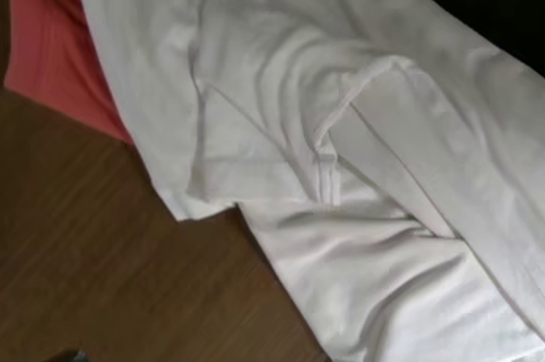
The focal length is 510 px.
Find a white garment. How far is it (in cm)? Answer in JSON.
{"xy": [490, 251], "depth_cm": 27.9}
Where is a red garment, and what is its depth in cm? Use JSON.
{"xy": [52, 74], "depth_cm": 28.8}
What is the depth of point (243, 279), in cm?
29.9
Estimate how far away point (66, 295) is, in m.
0.289
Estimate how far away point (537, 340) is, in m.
0.285
